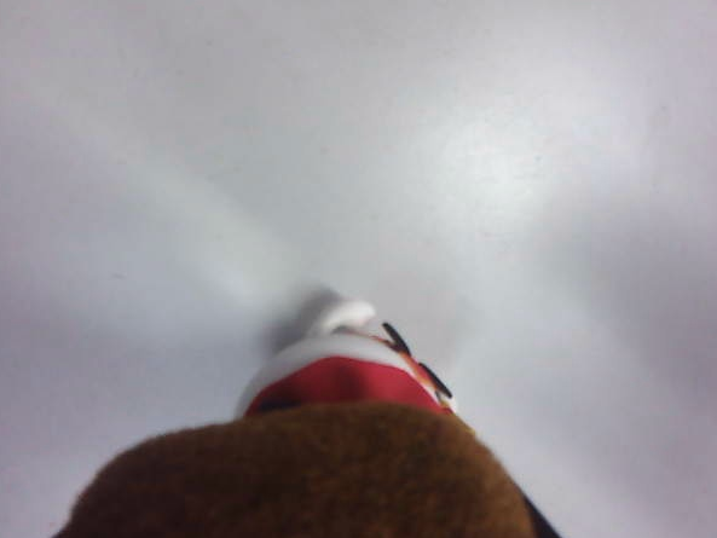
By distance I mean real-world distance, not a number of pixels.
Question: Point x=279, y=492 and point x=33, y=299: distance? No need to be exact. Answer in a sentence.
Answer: It comes to 12 cm.

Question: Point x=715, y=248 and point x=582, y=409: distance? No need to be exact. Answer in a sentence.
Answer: It comes to 7 cm.

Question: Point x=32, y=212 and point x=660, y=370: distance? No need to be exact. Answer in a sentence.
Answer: It comes to 19 cm.

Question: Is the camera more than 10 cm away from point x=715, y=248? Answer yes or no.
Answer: yes

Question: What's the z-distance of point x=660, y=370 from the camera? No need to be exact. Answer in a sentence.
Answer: I'd say 18 cm.

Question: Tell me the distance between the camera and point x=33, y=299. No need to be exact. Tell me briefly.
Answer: Roughly 15 cm.

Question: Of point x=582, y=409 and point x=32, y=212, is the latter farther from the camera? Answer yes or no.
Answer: no

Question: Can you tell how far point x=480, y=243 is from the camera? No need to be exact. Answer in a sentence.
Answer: It's 16 cm away.

